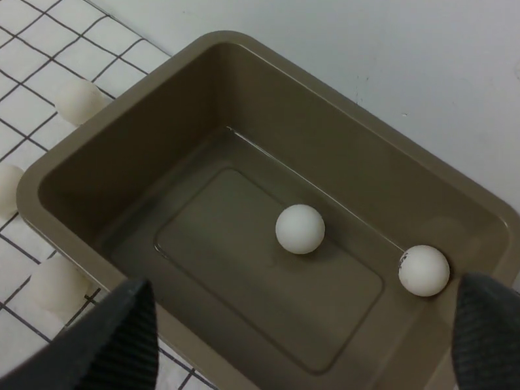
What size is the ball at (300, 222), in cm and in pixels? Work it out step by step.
Physical size ~ 4.1 cm
Endpoints: (300, 204), (300, 254)
Size in the image = 254 - 204 = 50 px
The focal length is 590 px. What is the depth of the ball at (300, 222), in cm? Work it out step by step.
Depth = focal length * physical size / size in the image = 590 * 4.1 / 50 = 48.4 cm
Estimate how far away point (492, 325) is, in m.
0.100
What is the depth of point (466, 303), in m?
0.112
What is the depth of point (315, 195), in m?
0.532
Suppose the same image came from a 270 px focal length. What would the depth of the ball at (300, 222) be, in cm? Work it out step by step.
Depth = focal length * physical size / size in the image = 270 * 4.1 / 50 = 22.1 cm
